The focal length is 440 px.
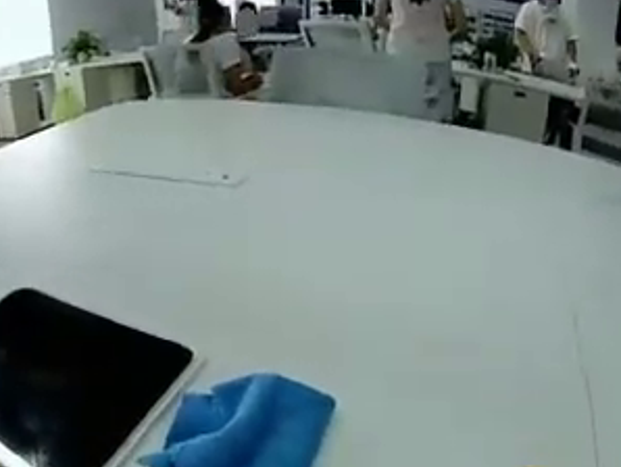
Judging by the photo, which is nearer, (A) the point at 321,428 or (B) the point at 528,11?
(A) the point at 321,428

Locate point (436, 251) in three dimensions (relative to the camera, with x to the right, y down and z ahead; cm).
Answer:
(14.6, 1.8, 49.3)

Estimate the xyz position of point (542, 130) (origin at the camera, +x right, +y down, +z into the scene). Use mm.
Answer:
(1678, -761, 2768)

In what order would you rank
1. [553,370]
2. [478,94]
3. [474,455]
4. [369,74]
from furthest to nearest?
1. [478,94]
2. [369,74]
3. [553,370]
4. [474,455]

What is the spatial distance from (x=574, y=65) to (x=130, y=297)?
13.443 ft

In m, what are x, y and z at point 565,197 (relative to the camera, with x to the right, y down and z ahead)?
(0.465, -0.076, 0.697)

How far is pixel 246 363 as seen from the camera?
317mm

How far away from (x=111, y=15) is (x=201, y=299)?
19.689 ft

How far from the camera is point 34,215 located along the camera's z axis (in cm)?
54.0

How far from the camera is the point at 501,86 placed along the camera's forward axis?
2.78 meters

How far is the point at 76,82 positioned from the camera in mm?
3451

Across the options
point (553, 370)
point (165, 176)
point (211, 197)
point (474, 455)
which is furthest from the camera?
point (165, 176)

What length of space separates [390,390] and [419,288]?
0.14m

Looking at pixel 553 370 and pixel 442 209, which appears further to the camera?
pixel 442 209

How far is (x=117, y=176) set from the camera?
679 mm

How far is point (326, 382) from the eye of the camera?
30.5 cm

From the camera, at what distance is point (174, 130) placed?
3.119 ft

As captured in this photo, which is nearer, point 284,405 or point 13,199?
point 284,405

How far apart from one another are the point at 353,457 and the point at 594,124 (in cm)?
324.5

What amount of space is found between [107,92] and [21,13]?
182.5cm

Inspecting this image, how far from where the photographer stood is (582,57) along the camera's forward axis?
10.117ft

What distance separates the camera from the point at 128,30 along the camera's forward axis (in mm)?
5221

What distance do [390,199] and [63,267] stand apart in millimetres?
439
